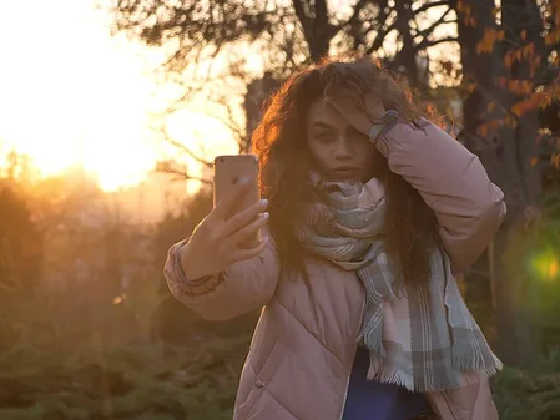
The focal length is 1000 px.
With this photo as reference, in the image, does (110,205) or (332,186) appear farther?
(110,205)

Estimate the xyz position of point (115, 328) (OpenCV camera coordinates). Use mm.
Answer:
(-1810, 1303, 11032)

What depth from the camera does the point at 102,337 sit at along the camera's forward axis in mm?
10093

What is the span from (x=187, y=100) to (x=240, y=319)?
4.26 m

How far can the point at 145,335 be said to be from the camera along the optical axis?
12.3 meters

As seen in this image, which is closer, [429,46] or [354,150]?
[354,150]

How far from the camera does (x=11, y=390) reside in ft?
23.2

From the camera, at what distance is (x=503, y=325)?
35.1 feet

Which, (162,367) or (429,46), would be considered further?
(429,46)

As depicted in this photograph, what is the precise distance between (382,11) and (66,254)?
13.8 m

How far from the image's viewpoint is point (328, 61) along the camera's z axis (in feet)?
10.8

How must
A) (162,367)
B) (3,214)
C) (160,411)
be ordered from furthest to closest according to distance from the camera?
1. (3,214)
2. (162,367)
3. (160,411)

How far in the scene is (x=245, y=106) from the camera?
36.3 feet

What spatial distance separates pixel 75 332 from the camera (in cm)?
920

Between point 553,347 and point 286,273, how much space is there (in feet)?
31.6

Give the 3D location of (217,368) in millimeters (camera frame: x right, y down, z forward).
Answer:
(-554, 1407, 8891)

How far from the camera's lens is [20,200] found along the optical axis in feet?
52.7

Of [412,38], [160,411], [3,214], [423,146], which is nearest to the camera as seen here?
[423,146]

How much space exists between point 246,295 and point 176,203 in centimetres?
2192

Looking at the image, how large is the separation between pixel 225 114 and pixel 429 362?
8.58 meters

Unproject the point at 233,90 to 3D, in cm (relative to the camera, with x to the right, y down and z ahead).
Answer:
(-51, -132, 1100)

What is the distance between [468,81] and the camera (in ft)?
32.6

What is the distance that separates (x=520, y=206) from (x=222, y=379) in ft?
12.6
